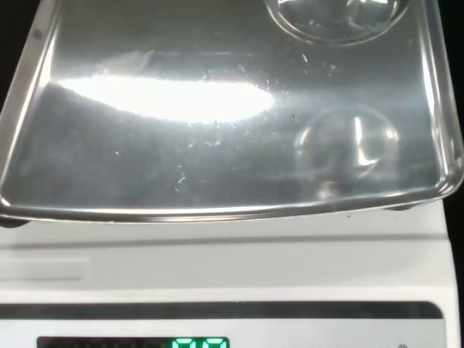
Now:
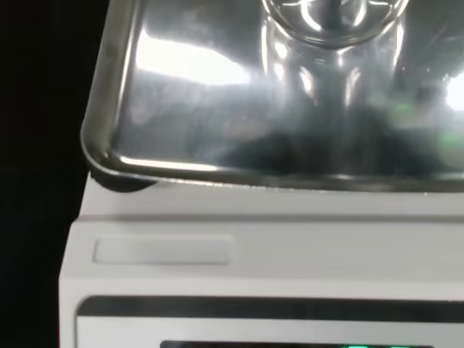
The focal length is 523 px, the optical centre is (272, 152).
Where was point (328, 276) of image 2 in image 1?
[158, 286]
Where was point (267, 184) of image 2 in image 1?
[105, 219]
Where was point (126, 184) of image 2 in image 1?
[9, 222]
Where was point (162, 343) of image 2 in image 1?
[38, 338]
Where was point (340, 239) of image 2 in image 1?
[172, 257]
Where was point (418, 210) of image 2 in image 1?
[232, 232]
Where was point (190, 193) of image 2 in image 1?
[67, 226]
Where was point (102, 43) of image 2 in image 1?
[1, 115]
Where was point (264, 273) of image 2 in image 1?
[112, 285]
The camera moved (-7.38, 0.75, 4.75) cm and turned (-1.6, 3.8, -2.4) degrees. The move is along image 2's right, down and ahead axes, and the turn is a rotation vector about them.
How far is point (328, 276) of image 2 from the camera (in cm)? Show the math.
In image 1: (158, 286)
Lens distortion: small
Corrected for the turn = (158, 286) rotated by (1.6, -3.8, 2.4) degrees = (117, 267)
Shift in x = 117 − 328 = -211 px
Pixels from centre = 117 − 272 = -155 px
Depth = (focal length × move right − pixels from centre × move ahead) ÷ shift = (523 × (-7.38) − (-155) × 4.75) ÷ (-211) = (-3859.74 − (-736.25)) ÷ (-211) = -3123.49 ÷ (-211) = 14.8 cm
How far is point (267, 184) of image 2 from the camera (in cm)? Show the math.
In image 1: (105, 219)
Lens distortion: small
Corrected for the turn = (105, 219) rotated by (1.6, -3.8, 2.4) degrees = (64, 198)
Shift in x = 64 − 267 = -203 px
Pixels from centre = 64 − 272 = -208 px
Depth = (focal length × move right − pixels from centre × move ahead) ÷ shift = (523 × (-7.38) − (-208) × 4.75) ÷ (-203) = (-3859.74 − (-988)) ÷ (-203) = -2871.74 ÷ (-203) = 14.1 cm
